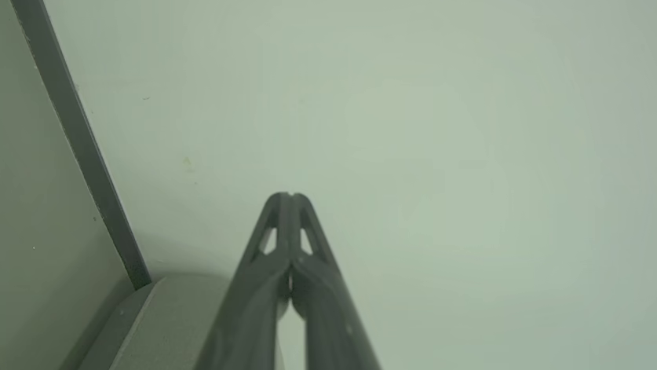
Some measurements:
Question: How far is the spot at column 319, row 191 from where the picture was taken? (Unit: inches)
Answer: It's about 27.8 in away.

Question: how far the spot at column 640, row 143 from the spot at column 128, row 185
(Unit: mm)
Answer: 882 mm or so.

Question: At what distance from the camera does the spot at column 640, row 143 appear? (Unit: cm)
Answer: The camera is 63.5 cm from the spot at column 640, row 143.

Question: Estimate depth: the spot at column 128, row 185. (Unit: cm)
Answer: 71.1 cm.

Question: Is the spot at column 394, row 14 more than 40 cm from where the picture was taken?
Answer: Yes.

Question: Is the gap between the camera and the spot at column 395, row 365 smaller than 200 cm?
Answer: Yes.

